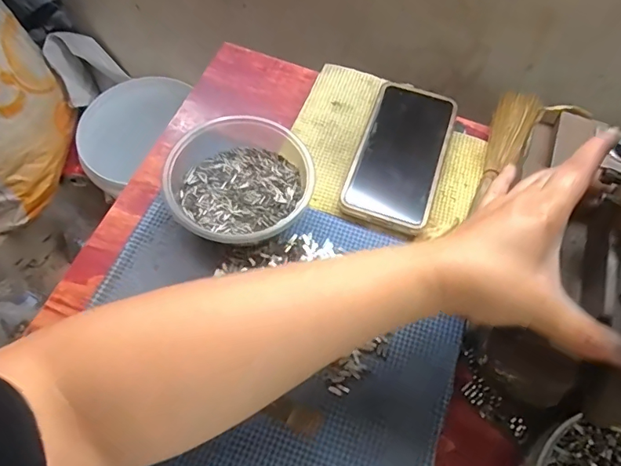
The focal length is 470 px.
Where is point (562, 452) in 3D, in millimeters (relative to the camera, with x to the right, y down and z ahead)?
(169, 147, 315)

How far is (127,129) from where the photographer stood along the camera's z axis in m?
0.995

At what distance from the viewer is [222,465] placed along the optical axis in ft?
1.020

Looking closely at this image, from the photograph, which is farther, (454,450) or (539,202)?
(454,450)

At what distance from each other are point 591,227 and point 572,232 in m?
0.015

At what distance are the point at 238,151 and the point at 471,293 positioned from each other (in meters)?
0.235

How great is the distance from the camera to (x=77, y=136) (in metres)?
0.927

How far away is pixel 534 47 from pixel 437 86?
13.4 cm

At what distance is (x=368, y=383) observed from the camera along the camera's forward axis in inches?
13.31

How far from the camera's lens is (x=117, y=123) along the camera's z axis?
3.207 ft

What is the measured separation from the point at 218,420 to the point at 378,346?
13.7 cm

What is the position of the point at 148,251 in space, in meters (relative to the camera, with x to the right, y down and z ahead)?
(-0.133, 0.015, 0.387)

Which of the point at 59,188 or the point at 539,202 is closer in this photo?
the point at 539,202

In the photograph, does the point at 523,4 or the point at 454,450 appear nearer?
the point at 454,450

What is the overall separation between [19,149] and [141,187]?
0.588m

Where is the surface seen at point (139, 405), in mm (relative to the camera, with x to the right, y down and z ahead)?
(-84, 84, 230)

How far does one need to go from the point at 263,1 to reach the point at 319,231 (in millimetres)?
448

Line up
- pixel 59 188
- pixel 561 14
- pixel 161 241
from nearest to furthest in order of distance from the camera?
pixel 161 241
pixel 561 14
pixel 59 188

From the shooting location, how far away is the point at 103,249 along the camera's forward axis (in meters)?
0.390

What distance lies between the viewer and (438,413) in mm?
333

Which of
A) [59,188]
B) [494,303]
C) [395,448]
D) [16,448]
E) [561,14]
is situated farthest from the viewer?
[59,188]

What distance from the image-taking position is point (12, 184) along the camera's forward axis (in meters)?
0.875

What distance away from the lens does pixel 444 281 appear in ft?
0.867
